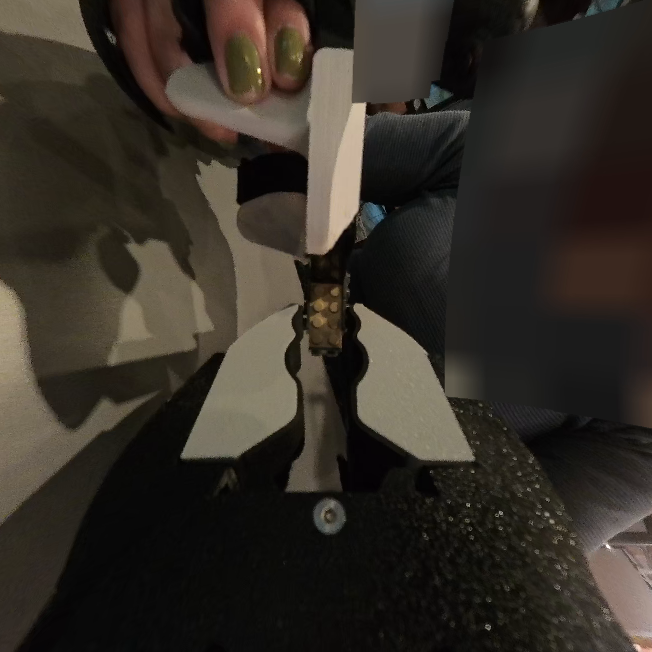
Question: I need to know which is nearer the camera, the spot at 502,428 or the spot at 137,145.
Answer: Closer: the spot at 502,428

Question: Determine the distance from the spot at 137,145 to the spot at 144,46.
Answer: approx 6.2 cm

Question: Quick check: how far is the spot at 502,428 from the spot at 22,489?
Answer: That's roughly 13.8 cm.

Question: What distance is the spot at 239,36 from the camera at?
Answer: 7.4 cm from the camera.

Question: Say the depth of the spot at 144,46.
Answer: It's 10.6 cm away.

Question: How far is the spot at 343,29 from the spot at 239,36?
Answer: roughly 2.9 cm

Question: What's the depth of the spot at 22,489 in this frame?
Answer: Maybe 8.2 cm.

